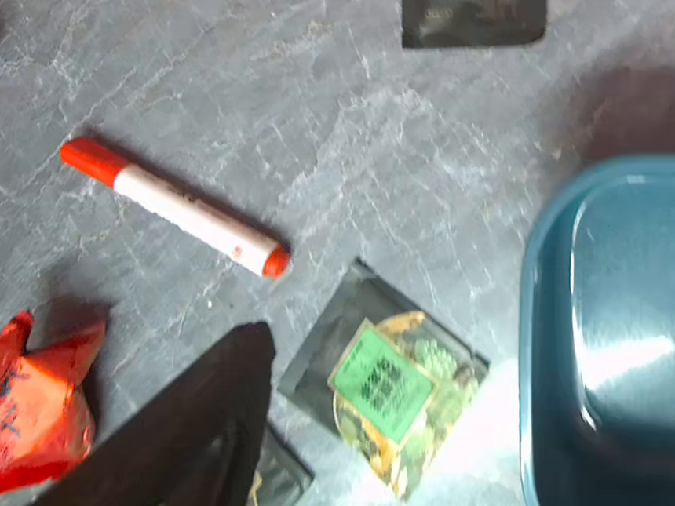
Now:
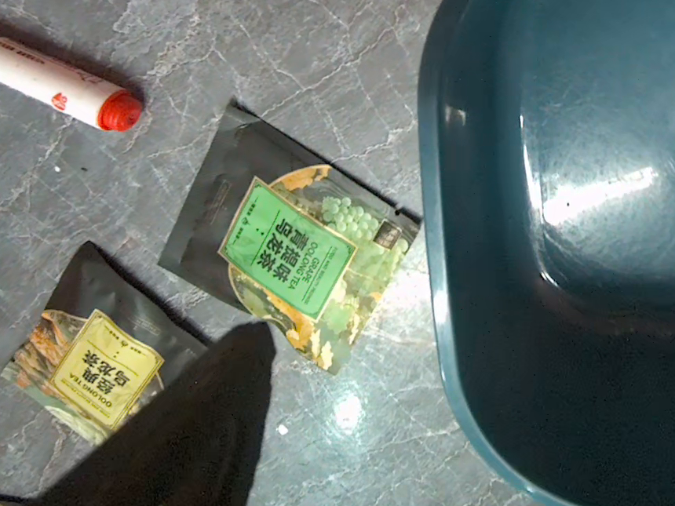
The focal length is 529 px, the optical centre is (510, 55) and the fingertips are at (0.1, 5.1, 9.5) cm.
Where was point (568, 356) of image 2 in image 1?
[604, 486]
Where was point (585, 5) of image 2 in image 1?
[619, 208]
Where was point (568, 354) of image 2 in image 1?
[604, 484]
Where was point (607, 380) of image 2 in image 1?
out of view
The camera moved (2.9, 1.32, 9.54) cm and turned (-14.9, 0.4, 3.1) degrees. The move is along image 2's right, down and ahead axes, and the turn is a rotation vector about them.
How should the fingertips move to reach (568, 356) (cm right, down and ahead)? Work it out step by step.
In image 1: (604, 486)
Lens distortion: small, but non-square pixels can throw off triangulation
Depth ≈ 19.9 cm
Right of the camera ≈ 2.2 cm
Down from the camera ≈ 10.6 cm
Offset = (right, down, depth) - fingertips = (2.2, 10.6, 19.9) - (0.1, 5.1, 9.5) = (2.1, 5.5, 10.4) cm
Would closing now pinch that exact spot? no
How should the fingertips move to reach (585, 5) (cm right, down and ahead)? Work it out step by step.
In image 1: (619, 208)
Lens distortion: small, but non-square pixels can throw off triangulation
Depth ≈ 18.8 cm
Right of the camera = (x - centre x) × depth / focal length = (585 - 510) × 18.8 / 529 = 2.7 cm
Down from the camera = (y - centre y) × depth / focal length = (5 - 55) × 18.8 / 529 = -1.8 cm
Offset = (right, down, depth) - fingertips = (2.7, -1.8, 18.8) - (0.1, 5.1, 9.5) = (2.6, -6.9, 9.3) cm
Would closing now pinch that exact spot? no
